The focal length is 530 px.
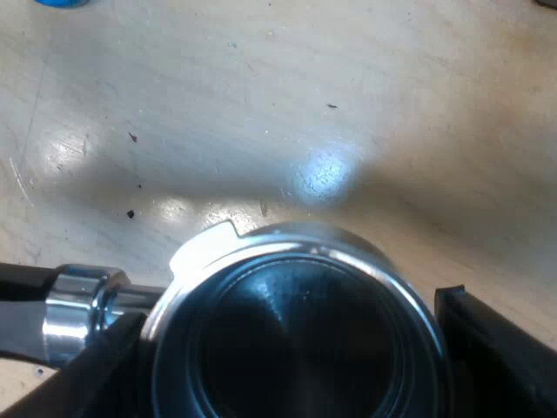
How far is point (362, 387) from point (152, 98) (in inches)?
7.66

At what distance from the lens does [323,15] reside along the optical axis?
24.0 cm

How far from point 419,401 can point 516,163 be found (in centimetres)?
15.9

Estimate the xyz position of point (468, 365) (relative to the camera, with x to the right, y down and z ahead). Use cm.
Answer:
(3.4, 2.7, 9.9)

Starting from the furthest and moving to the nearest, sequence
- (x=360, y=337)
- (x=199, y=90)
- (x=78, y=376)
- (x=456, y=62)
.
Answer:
(x=199, y=90) > (x=456, y=62) > (x=360, y=337) > (x=78, y=376)

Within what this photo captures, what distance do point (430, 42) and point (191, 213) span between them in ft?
0.45

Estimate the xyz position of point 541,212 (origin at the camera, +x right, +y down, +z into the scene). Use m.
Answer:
(0.111, -0.003, 0.233)

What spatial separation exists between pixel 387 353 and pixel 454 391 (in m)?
0.02

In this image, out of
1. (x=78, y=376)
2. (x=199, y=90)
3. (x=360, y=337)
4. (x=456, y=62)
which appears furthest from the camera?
(x=199, y=90)

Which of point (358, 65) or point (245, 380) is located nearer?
point (245, 380)

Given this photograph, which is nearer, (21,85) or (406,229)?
(406,229)

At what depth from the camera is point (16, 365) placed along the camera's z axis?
300 millimetres

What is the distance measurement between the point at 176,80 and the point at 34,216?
0.11 m

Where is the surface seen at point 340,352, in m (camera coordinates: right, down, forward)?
(0.012, 0.028, 0.113)

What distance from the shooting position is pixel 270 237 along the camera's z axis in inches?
4.00

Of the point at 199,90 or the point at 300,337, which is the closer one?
the point at 300,337

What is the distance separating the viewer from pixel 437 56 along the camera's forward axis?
0.763 ft

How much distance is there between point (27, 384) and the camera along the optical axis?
0.30 m

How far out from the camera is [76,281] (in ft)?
0.44

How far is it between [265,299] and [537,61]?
0.582 ft

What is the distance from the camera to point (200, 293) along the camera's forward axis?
104 mm

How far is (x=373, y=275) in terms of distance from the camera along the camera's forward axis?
0.10m

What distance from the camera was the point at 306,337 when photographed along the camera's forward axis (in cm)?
11.3
